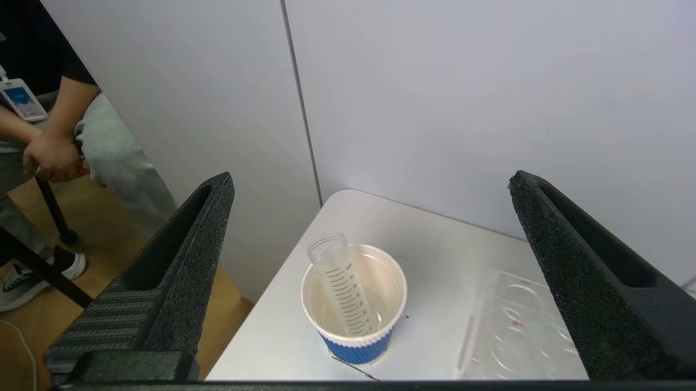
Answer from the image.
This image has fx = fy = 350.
Of the empty graduated tube located at column 343, row 282 and the surface at column 93, row 43, the one with the larger depth is the surface at column 93, row 43.
Of the surface at column 489, row 107 and the surface at column 673, row 31, the one with the larger depth is the surface at column 489, row 107.
Of the surface at column 687, row 108 and the surface at column 254, row 106, the one with the larger depth is the surface at column 254, row 106.
Of the surface at column 445, row 296 and the surface at column 115, row 77, the one with the larger depth is the surface at column 115, row 77.
The real-world distance between the empty graduated tube located at column 343, row 282 and the surface at column 673, row 31 is approximately 0.270 m.
distance from the surface at column 254, row 106 to the surface at column 93, row 43 is roughly 0.275 m
